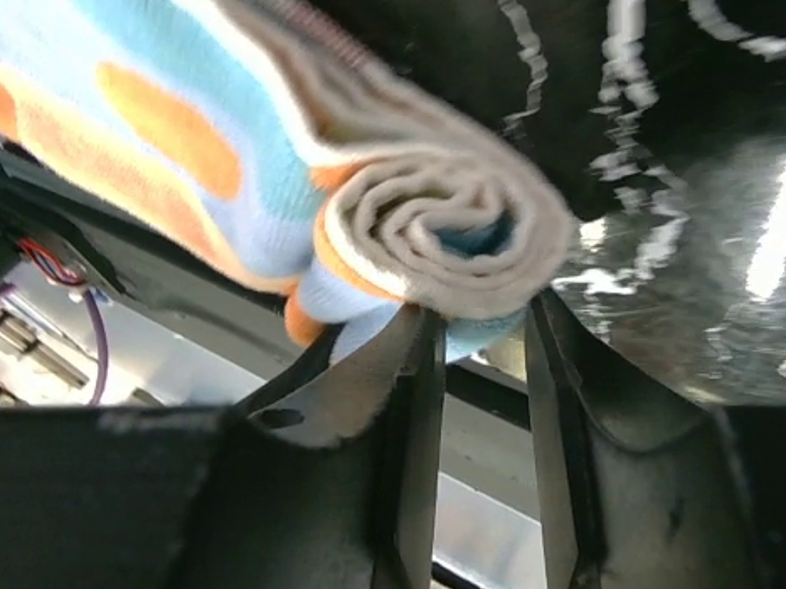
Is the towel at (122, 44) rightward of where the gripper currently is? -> No
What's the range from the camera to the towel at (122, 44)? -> 15.0 centimetres
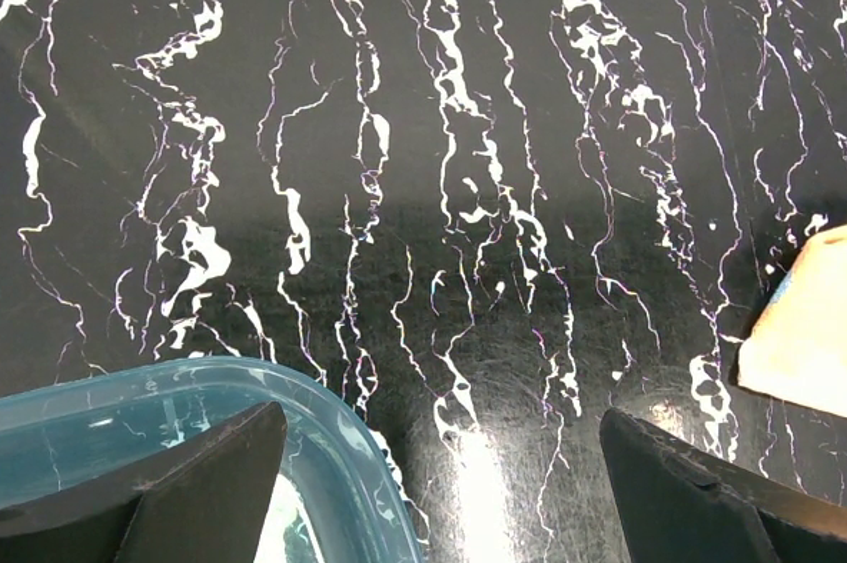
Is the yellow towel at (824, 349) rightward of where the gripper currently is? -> Yes
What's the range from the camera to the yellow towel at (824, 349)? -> 36.3 centimetres
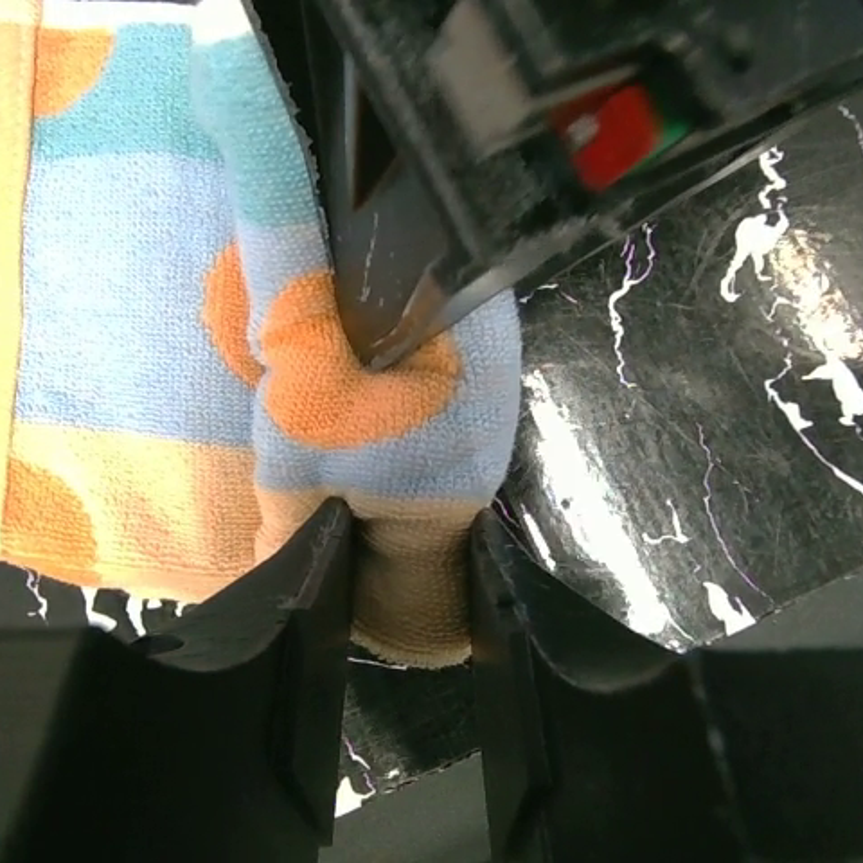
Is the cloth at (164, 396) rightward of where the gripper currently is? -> No
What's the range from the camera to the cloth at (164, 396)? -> 15.0 centimetres
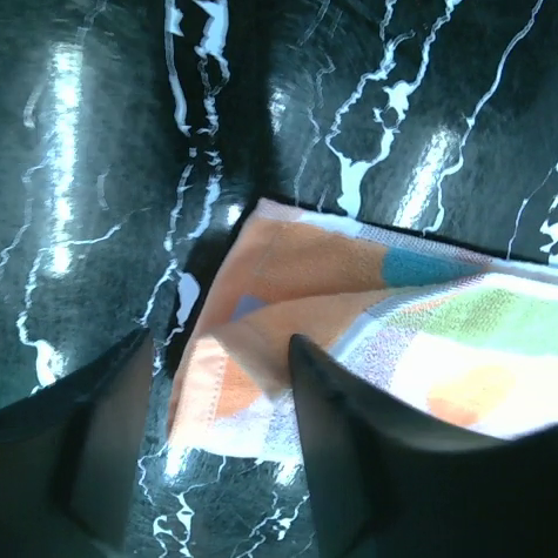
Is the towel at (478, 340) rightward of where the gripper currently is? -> Yes
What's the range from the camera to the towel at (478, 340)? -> 20.3 centimetres
